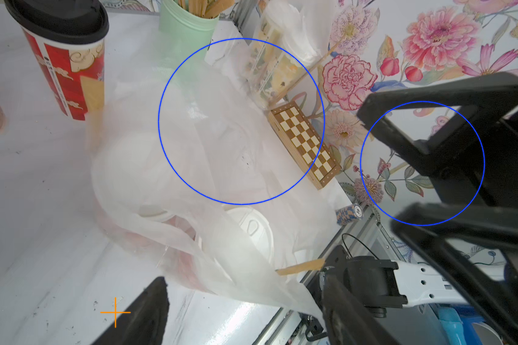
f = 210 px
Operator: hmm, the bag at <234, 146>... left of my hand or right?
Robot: left
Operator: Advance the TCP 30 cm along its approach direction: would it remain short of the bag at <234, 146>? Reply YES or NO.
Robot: YES
